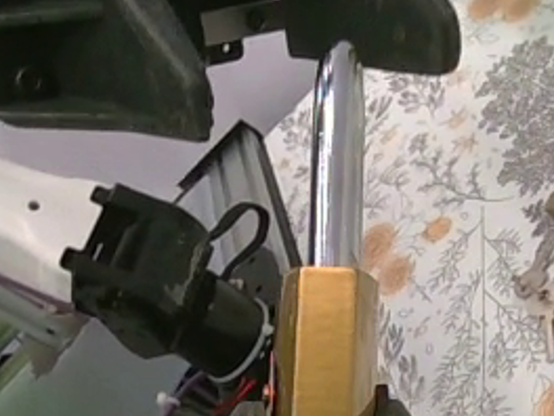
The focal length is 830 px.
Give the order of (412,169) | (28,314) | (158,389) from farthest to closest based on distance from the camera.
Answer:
(28,314) > (158,389) > (412,169)

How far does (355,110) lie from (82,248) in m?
0.359

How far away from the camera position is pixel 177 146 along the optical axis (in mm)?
840

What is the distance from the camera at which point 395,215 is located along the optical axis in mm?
554

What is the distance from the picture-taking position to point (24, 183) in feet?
1.658

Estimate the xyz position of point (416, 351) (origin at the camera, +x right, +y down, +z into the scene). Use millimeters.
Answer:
(79, 81, 458)

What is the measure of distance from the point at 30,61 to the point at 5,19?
0.011 m

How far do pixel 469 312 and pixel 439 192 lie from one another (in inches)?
4.26

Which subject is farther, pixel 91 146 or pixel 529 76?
pixel 91 146

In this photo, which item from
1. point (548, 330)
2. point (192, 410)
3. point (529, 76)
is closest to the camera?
point (548, 330)

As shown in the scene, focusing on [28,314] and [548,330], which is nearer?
[548,330]

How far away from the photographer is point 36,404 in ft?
2.763

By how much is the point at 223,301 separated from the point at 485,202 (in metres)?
0.181

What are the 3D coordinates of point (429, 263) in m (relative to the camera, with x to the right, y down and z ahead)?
(0.092, 0.034, 0.497)

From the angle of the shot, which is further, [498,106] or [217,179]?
[217,179]

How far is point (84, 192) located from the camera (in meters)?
0.512

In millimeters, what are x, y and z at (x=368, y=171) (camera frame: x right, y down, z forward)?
(68, -26, 614)

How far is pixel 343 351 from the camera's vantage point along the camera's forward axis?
0.120m

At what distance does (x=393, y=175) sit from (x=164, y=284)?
0.185 m

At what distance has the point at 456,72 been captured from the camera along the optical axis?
601 mm

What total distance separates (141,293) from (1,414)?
0.497 meters

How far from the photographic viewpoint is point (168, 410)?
2.042ft

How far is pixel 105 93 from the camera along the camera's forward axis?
18.2 centimetres
